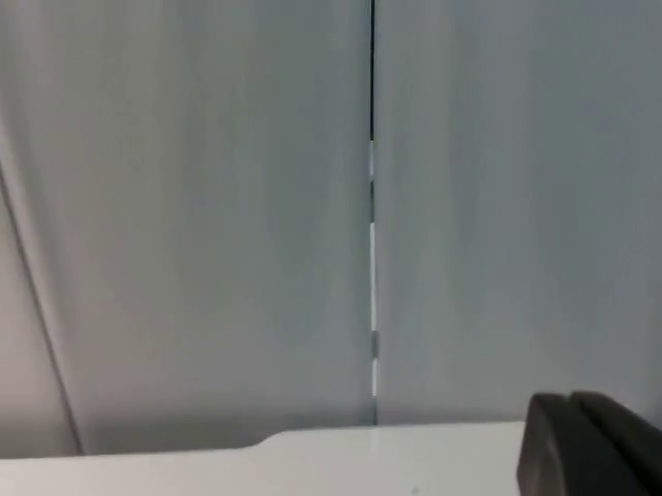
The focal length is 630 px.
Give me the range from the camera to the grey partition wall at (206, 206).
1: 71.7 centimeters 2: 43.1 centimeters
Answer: 1: 71.7 centimeters
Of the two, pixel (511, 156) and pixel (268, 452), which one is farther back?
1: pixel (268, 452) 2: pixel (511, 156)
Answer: 1: pixel (268, 452)
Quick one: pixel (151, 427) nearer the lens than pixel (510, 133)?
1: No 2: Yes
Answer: 1: No
